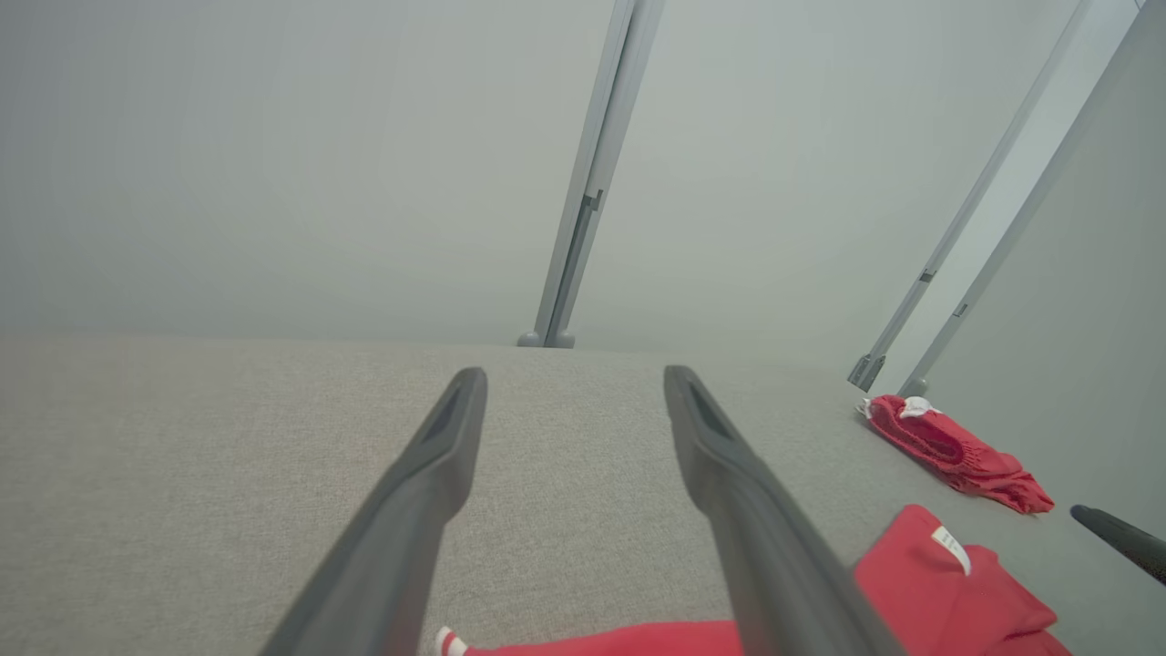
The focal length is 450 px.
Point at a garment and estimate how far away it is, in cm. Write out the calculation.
Pixel: (981, 472)
Opposite edges: (942, 479), (971, 434)
Size in the image = √((971 − 942)² + (479 − 434)²) = 54 px
Physical size ≈ 5.6 cm
Distance = focal length × physical size ÷ size in the image = 450 × 5.6 ÷ 54 = 46.7 cm
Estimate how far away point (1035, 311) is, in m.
0.875
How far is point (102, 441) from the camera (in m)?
0.236
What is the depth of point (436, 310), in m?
0.681
